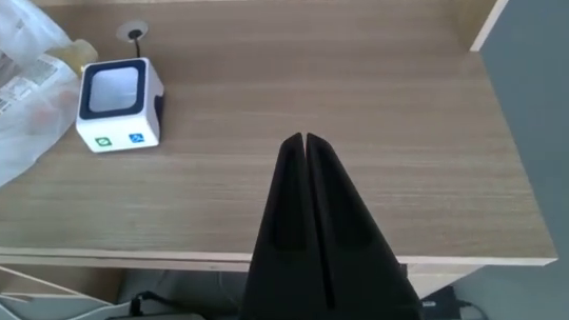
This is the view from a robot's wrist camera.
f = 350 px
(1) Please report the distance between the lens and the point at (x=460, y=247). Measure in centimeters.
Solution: 41.3 centimeters
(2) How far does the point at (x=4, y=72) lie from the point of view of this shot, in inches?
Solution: 22.2 inches
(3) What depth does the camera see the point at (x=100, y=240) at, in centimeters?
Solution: 41.3 centimeters
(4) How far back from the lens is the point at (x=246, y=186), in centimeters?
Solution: 44.9 centimeters
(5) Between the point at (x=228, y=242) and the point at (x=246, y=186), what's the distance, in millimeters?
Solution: 76 millimeters
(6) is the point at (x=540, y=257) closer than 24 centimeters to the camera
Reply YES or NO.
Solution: NO
